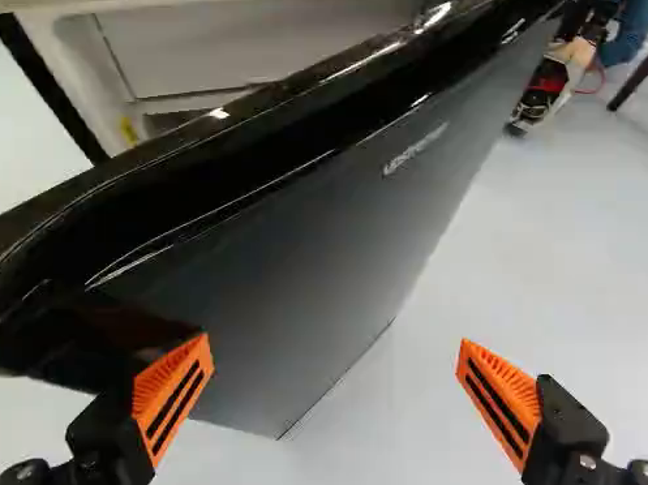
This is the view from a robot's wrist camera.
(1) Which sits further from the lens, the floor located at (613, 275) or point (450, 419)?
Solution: floor located at (613, 275)
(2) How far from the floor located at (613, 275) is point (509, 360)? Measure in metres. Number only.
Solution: 0.553
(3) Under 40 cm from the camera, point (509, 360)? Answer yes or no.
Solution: no
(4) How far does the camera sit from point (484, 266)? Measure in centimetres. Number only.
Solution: 104.1
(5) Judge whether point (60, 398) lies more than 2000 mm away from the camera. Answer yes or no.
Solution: no
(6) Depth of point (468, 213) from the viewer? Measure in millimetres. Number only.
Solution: 1185
